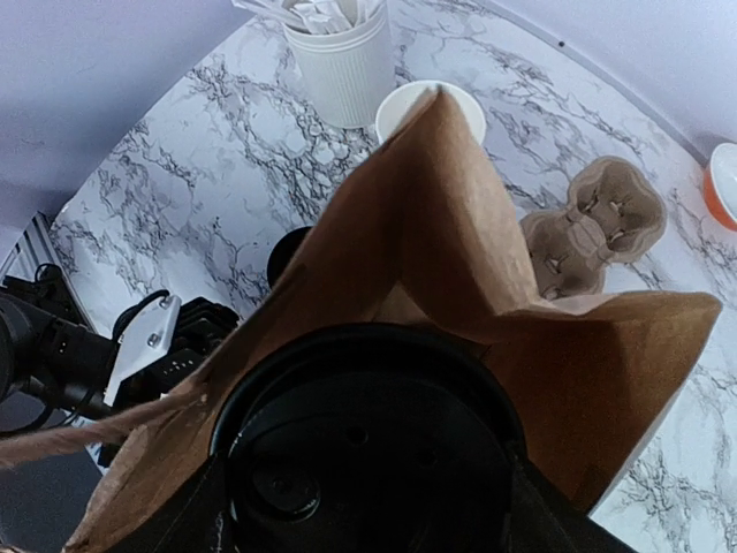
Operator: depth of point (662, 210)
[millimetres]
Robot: 327
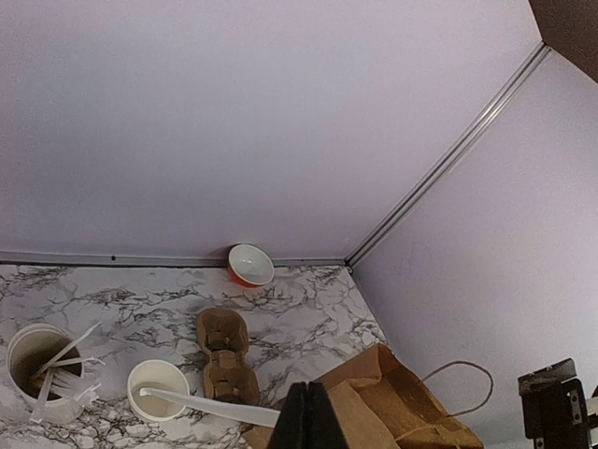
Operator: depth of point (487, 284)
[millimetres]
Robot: 748
